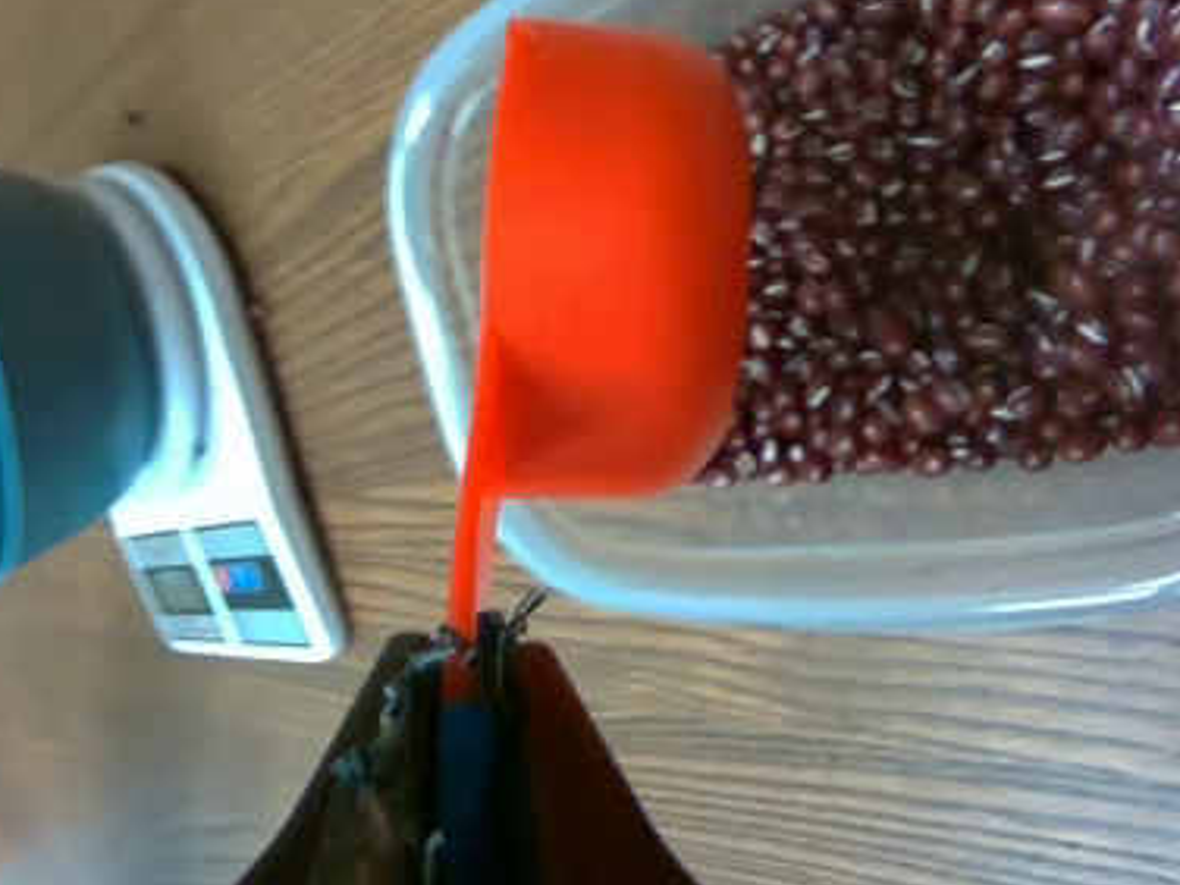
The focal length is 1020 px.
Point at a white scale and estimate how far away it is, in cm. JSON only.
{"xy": [214, 531], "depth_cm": 42.3}
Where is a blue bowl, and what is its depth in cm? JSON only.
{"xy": [7, 324], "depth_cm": 33.4}
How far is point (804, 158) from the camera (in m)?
0.19
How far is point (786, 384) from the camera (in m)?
0.20
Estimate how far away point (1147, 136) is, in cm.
14.9
